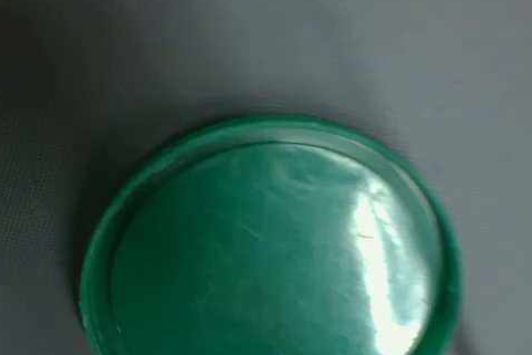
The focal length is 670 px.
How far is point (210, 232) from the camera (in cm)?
15.2
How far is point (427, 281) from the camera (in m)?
0.164
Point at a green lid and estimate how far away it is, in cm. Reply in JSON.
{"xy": [264, 282], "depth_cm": 15.8}
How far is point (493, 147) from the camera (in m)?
0.154
